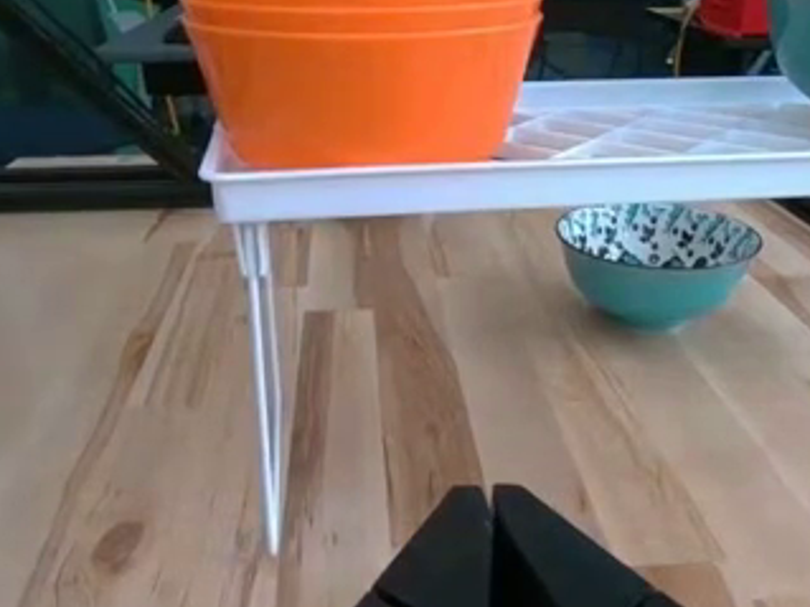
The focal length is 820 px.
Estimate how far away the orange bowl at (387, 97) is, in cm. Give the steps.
Physical size ~ 10.2 cm
Opposite edges: (213, 94), (517, 90)
Size in pixels = sqrt((517 - 213)**2 + (94 - 90)**2) = 304 px
Distance from the camera = focal length * physical size / size in pixels = 820 * 10.2 / 304 = 27.5 cm
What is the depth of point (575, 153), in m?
0.30
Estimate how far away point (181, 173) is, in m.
0.73
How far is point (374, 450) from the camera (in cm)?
39.3
